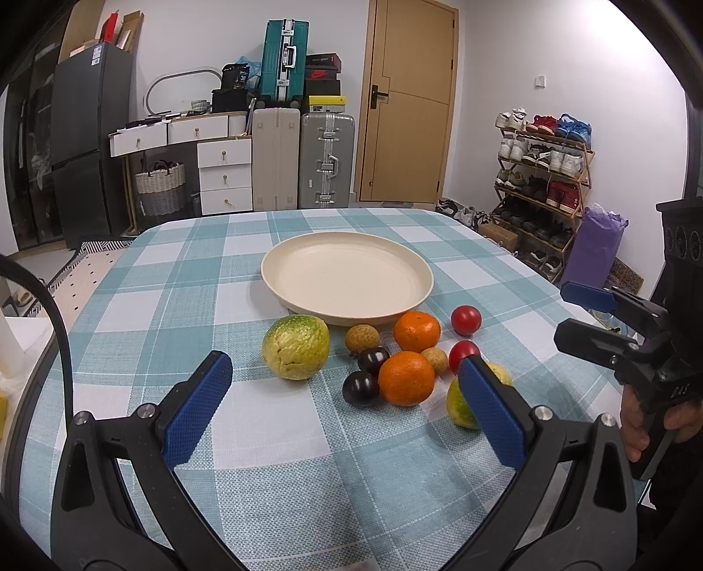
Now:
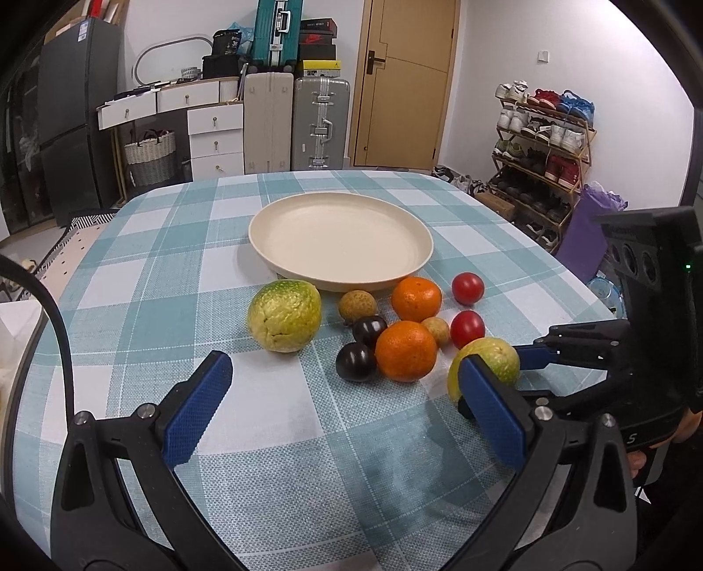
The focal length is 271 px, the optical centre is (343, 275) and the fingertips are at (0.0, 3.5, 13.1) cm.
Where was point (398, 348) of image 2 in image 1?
[399, 375]
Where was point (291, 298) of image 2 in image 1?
[302, 332]
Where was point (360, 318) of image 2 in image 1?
[364, 349]
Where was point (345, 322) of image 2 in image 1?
[351, 353]
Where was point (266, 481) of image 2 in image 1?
[277, 494]
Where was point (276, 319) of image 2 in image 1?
[288, 350]
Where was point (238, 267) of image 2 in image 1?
[252, 302]
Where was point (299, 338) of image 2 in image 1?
[310, 367]
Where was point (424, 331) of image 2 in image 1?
[423, 360]
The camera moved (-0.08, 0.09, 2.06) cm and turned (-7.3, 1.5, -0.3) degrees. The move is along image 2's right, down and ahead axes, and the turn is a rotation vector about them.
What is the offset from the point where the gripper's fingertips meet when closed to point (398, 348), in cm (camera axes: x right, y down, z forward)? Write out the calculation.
Match in image 1: (399, 375)
Lens distortion: too large to triangulate
Estimated depth ≈ 15.7 cm
Right of the camera ≈ 3.3 cm
Down from the camera ≈ 4.4 cm
Offset = (right, down, depth) − fingertips = (3.3, 4.4, 15.7) − (0.0, 3.5, 13.1) = (3.3, 0.9, 2.6) cm
Between the fingers? no
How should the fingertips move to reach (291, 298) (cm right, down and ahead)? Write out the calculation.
Match in image 1: (302, 332)
Lens distortion: small
Corrected for the turn = (302, 332) rotated by (7.3, -1.5, 0.3) degrees = (295, 297)
Parallax in x = 295 − 291 = 4 px, too small to triangulate
Estimated depth ≈ 16.6 cm
Right of the camera = (x − centre x) × depth ÷ focal length = (291 − 343) × 16.6 ÷ 271 = -3.2 cm
Down from the camera = (y − centre y) × depth ÷ focal length = (298 − 275) × 16.6 ÷ 271 = 1.4 cm
Offset = (right, down, depth) − fingertips = (-3.2, 1.4, 16.6) − (0.0, 3.5, 13.1) = (-3.2, -2.1, 3.5) cm
Between the fingers? no
